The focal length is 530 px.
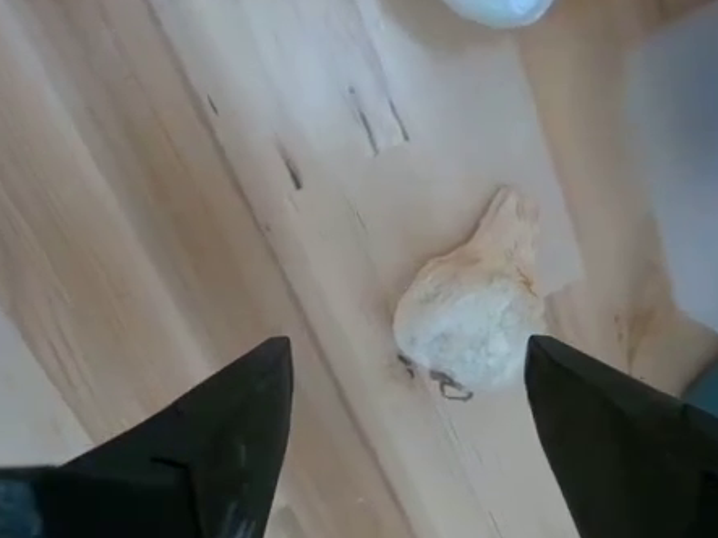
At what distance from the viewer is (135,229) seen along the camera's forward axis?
155mm

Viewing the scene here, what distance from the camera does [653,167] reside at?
0.179 m

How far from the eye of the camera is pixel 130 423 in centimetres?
16.8

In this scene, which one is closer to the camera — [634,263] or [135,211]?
[135,211]

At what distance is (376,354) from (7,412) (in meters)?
0.117

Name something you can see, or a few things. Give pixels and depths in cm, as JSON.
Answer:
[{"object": "small beige garlic bulb", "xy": [469, 321], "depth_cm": 14.2}]

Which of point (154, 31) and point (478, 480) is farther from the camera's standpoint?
point (478, 480)

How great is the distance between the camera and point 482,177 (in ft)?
0.567

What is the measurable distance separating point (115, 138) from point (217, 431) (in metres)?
0.113

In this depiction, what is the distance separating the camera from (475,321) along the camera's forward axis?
14.2 cm

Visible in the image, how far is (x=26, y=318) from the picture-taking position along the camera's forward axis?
155 millimetres

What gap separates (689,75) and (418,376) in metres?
0.124

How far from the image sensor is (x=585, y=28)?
168mm

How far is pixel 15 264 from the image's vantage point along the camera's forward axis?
0.495 feet

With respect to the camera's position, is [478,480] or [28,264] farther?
[478,480]

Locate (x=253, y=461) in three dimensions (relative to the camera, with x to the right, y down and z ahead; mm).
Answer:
(-16, 29, 78)

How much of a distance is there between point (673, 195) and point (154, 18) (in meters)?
0.170

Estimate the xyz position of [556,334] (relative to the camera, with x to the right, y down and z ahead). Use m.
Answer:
(0.073, 0.024, 0.192)
